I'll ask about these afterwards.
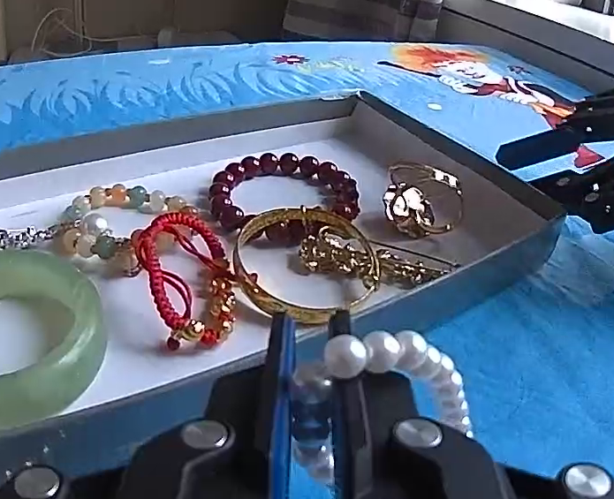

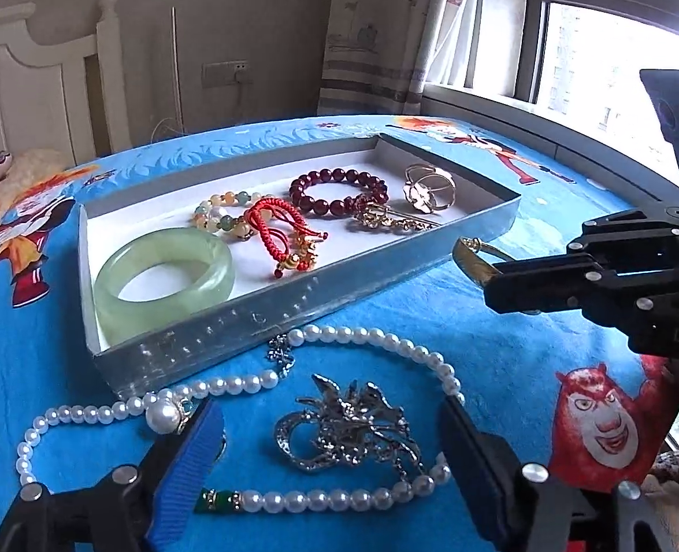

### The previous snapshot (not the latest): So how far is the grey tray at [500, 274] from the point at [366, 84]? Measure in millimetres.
297 millimetres

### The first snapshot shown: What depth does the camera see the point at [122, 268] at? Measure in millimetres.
221 millimetres

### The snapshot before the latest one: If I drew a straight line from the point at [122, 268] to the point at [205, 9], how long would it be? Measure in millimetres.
1104 millimetres

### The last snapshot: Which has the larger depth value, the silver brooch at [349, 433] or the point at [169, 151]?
the point at [169, 151]

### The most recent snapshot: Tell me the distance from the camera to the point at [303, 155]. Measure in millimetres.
314 millimetres

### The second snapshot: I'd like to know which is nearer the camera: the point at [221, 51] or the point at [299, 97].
the point at [221, 51]

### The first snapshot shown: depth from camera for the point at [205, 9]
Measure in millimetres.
1159 millimetres

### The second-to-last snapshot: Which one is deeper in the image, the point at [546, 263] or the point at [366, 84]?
the point at [366, 84]

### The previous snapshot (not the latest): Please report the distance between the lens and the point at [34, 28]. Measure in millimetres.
1009 millimetres

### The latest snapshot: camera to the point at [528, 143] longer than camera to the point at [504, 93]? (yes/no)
no

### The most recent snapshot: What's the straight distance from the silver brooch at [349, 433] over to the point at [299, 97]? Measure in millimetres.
1291 millimetres

